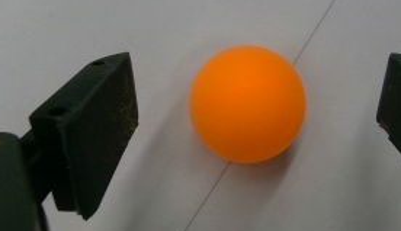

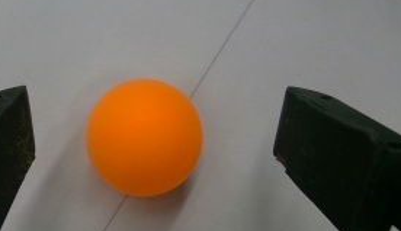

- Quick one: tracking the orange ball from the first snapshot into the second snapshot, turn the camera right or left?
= left
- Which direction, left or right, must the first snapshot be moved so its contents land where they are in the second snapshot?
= left
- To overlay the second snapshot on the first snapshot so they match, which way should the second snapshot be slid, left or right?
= right
